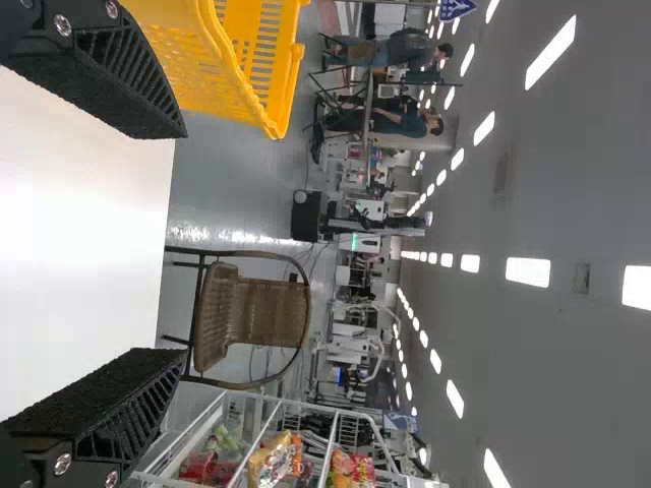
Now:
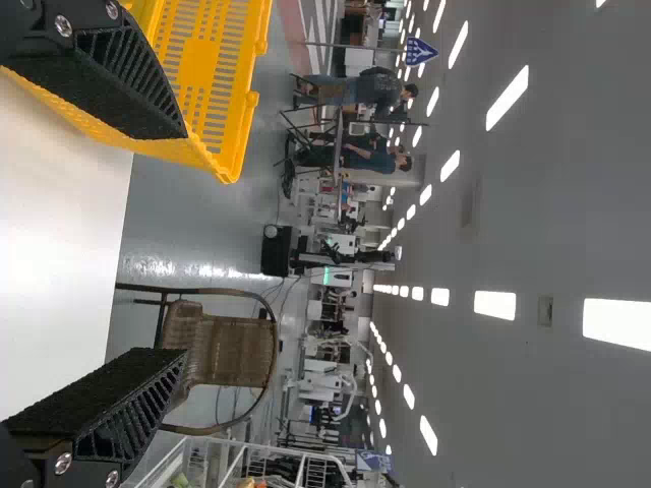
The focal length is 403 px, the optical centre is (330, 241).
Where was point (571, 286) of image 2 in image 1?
[611, 253]
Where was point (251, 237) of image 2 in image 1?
[281, 203]
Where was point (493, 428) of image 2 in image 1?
[522, 393]
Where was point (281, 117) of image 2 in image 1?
[310, 79]
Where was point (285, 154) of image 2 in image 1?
[314, 118]
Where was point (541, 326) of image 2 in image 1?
[577, 294]
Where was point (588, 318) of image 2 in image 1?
[628, 286]
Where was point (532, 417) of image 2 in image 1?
[562, 383]
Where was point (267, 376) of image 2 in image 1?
[300, 337]
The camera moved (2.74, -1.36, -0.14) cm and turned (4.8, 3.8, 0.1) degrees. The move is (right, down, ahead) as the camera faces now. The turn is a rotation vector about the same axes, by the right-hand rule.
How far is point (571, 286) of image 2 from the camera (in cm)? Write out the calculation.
Same point in image 1: (611, 253)
Lens distortion: small
Corrected for the turn = (611, 253) rotated by (-4.8, -3.8, -0.1) degrees = (574, 285)
Parallax in x = 574 - 571 = 3 px, too small to triangulate
Estimated depth ≈ 305.1 cm
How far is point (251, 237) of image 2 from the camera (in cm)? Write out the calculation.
Same point in image 1: (281, 203)
Lens distortion: small
Corrected for the turn = (281, 203) rotated by (-4.8, -3.8, -0.1) degrees = (254, 237)
Parallax in x = 254 - 251 = 3 px, too small to triangulate
Estimated depth ≈ 411.2 cm
